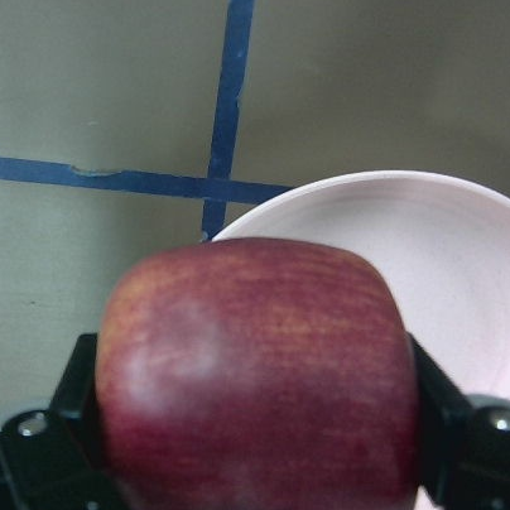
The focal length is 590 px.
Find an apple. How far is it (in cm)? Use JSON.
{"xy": [258, 400], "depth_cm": 11.0}
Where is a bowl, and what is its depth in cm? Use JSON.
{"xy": [487, 287], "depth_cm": 26.7}
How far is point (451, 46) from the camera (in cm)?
23.6
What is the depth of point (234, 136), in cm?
24.8
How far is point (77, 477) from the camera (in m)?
0.09
